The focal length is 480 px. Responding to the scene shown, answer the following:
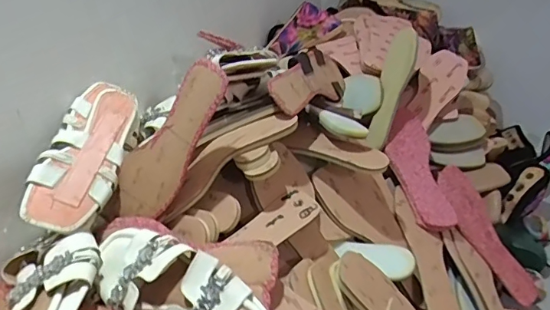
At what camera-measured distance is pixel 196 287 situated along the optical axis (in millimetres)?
500

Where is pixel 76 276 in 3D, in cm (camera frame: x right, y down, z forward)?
(-20.8, 12.8, 50.1)

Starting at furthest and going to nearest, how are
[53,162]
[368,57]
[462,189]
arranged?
[368,57] > [462,189] > [53,162]

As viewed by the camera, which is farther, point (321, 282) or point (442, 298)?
point (442, 298)

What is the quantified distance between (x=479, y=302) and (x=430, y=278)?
8.4cm

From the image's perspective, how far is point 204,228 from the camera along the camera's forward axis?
588 millimetres

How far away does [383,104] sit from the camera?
0.805 m

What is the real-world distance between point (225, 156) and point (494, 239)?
452 millimetres

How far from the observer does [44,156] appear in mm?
573

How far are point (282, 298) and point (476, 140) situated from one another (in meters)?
0.487

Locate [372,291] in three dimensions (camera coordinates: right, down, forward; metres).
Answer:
(0.118, 0.164, 0.574)

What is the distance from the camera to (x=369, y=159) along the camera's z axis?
0.639 m

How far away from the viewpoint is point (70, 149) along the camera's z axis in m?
0.593

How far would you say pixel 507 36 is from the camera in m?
0.983

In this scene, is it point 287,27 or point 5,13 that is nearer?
point 5,13

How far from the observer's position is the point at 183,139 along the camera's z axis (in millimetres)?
581

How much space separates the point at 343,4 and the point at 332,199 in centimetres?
64.6

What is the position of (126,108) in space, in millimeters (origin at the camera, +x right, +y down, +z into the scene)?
(-209, -65, 670)

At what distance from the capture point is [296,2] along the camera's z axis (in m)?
1.171

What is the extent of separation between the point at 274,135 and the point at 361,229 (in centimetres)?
18.9

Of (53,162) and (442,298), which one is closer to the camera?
(53,162)

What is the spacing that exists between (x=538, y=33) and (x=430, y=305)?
1.766 feet

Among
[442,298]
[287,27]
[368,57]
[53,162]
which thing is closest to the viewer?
[53,162]
